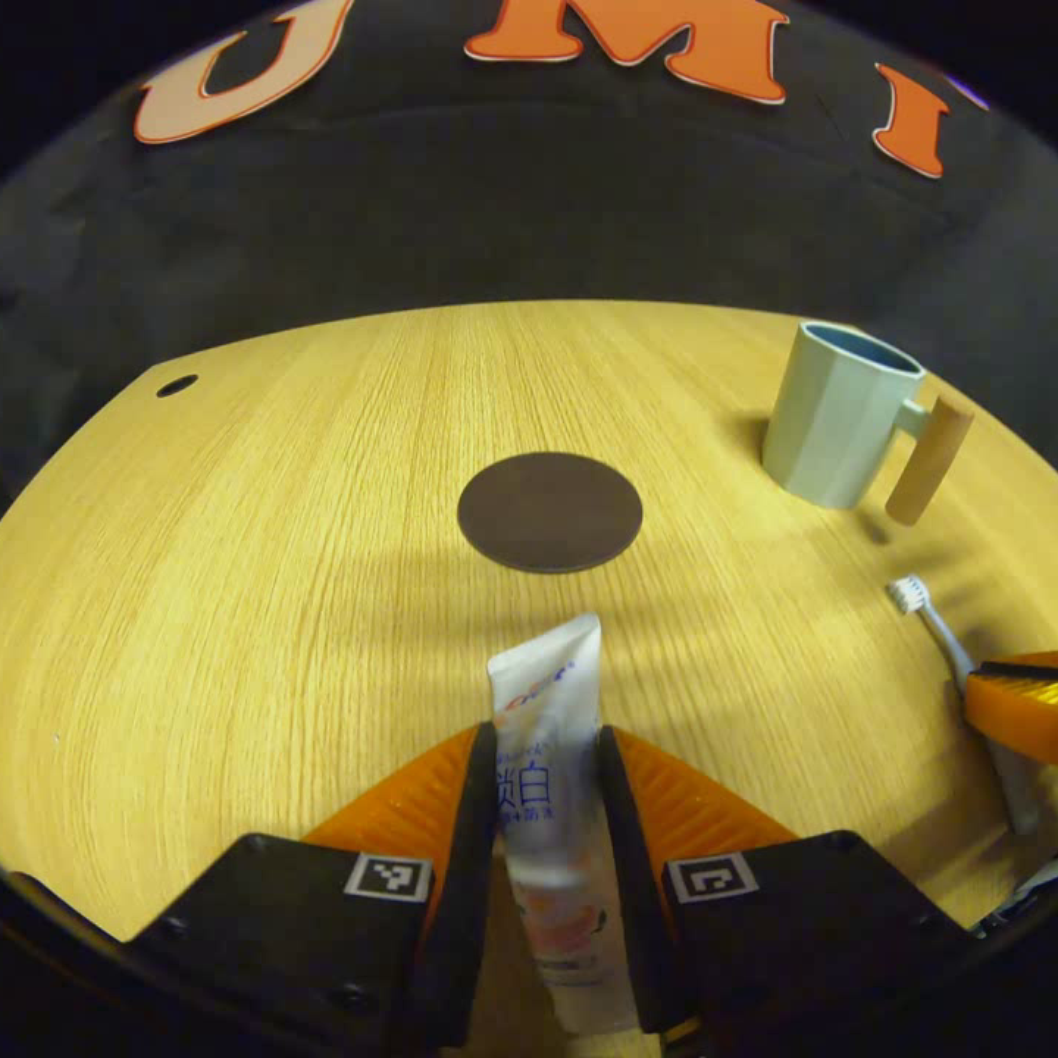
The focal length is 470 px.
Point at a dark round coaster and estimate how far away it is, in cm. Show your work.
Location: (551, 510)
Opposite edges: (457, 512), (642, 512)
Apparent span = 642 - 457 = 185 px
True span ~ 9.5 cm
Depth = focal length * true span / apparent span = 470 * 9.5 / 185 = 24.1 cm
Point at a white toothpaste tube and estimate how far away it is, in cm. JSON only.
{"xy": [547, 706], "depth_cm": 12.8}
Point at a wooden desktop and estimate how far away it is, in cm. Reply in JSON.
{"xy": [222, 588], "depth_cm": 19.9}
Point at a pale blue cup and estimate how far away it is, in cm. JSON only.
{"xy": [835, 413], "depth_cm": 19.6}
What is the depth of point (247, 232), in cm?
33.2
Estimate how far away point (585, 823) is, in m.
0.11
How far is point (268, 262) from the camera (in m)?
0.38
